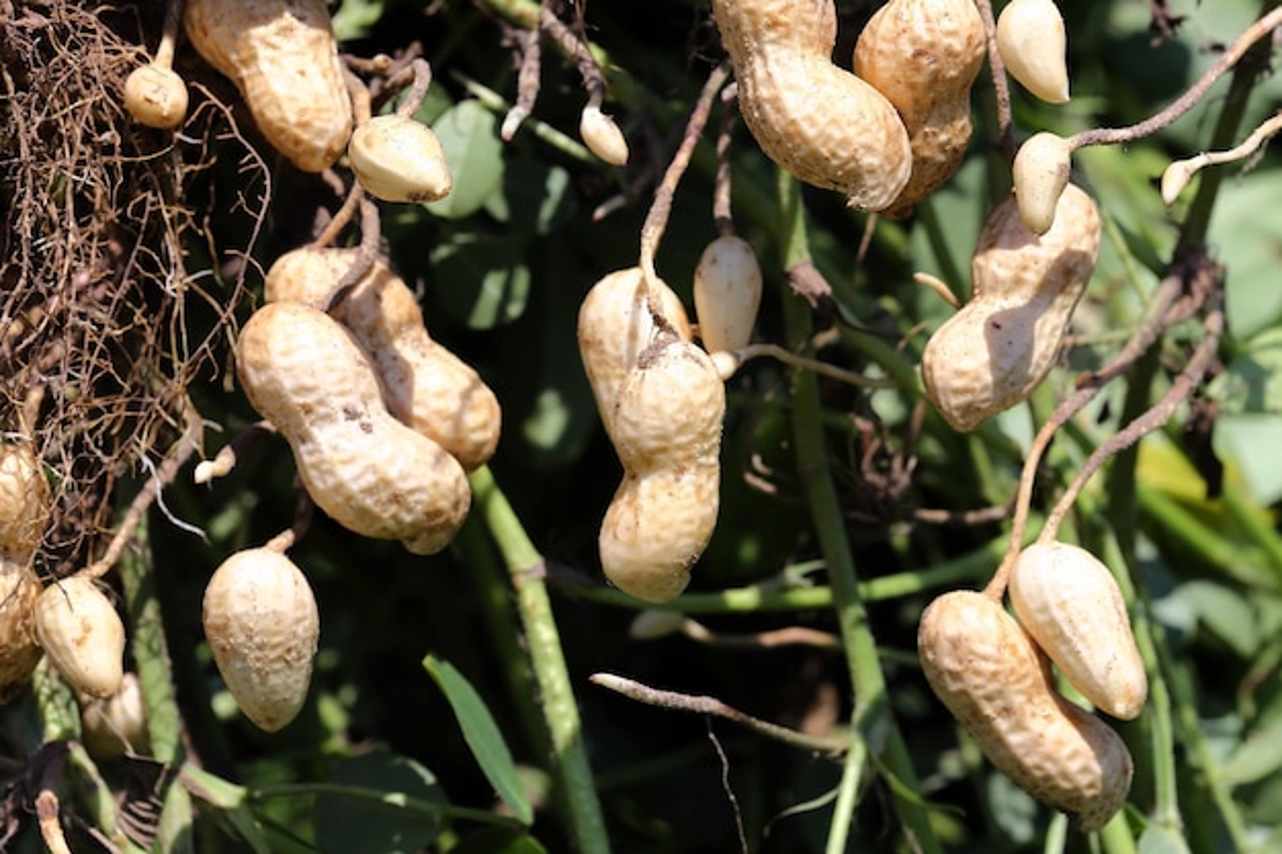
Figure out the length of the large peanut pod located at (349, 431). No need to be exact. 38 mm.
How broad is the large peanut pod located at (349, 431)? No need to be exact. 13 mm.
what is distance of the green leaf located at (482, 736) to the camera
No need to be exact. 410 mm.
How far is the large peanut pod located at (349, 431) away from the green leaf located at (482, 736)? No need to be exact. 64 mm.
